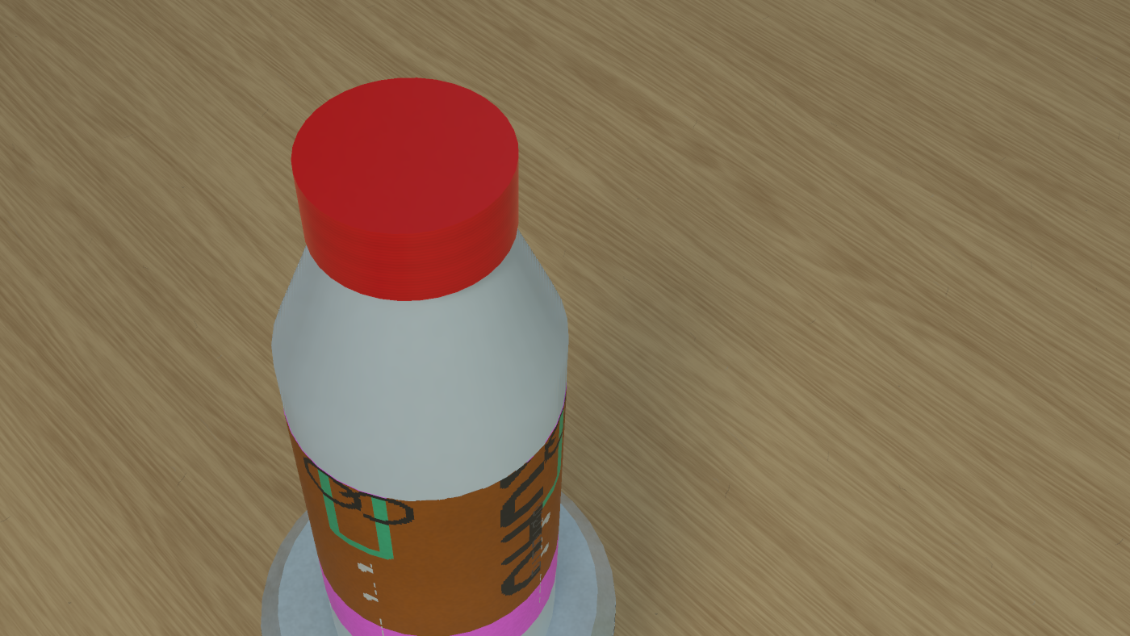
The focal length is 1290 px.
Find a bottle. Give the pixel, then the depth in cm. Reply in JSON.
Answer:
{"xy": [423, 367], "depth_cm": 17.9}

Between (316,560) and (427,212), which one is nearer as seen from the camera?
(427,212)

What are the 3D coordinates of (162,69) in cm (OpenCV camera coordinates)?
(-21.9, -13.6, 70.4)

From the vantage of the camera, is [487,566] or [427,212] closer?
[427,212]

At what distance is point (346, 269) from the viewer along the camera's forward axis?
0.556ft

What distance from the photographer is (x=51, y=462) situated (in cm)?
54.2

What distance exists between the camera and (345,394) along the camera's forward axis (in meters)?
0.183

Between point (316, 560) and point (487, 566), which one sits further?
point (316, 560)

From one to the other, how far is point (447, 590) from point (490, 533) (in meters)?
0.017

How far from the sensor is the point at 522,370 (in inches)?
7.39

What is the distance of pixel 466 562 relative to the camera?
21.2cm

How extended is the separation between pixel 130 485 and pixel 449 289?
40.7cm

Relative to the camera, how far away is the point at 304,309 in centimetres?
18.4

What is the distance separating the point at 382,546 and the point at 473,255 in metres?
0.062

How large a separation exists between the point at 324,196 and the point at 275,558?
132 mm

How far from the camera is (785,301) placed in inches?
24.06

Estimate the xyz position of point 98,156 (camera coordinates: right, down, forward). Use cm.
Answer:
(-23.8, -8.2, 65.9)

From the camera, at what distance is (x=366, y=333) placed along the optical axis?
177 mm
